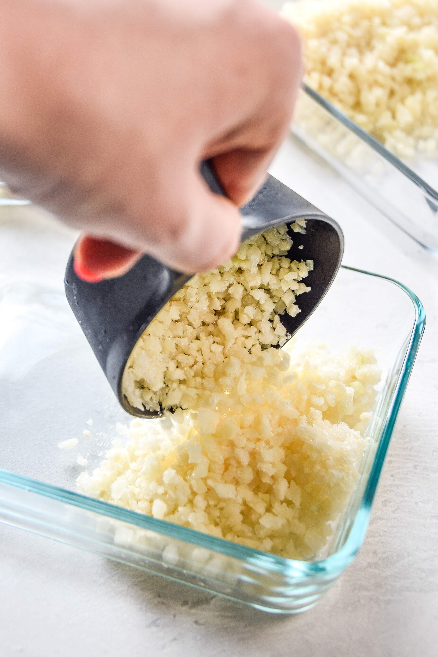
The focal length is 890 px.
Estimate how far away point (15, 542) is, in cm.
31.1
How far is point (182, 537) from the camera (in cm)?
26.5
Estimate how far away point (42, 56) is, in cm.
19.2
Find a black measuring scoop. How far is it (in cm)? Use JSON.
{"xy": [161, 282], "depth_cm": 26.0}
